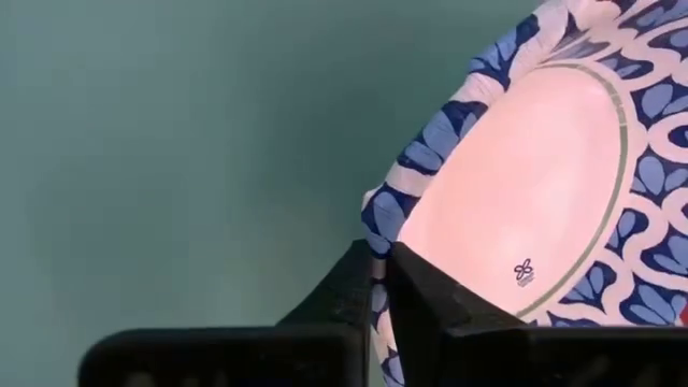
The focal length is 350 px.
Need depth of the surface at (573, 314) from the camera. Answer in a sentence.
The surface at (573, 314) appears at a camera distance of 173 millimeters.

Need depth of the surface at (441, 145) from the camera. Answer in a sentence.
The surface at (441, 145) appears at a camera distance of 86 millimeters.

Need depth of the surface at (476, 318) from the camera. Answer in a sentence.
The surface at (476, 318) appears at a camera distance of 61 millimeters.

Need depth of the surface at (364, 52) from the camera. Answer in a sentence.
The surface at (364, 52) appears at a camera distance of 126 millimeters.

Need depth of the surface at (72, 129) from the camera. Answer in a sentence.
The surface at (72, 129) appears at a camera distance of 99 millimeters.

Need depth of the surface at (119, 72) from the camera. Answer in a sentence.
The surface at (119, 72) appears at a camera distance of 98 millimeters.

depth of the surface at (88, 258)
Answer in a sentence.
Along the camera's viewing axis, the surface at (88, 258) is 112 millimeters out.

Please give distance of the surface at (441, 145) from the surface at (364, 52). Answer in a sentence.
The vector from the surface at (441, 145) to the surface at (364, 52) has a length of 59 millimeters.

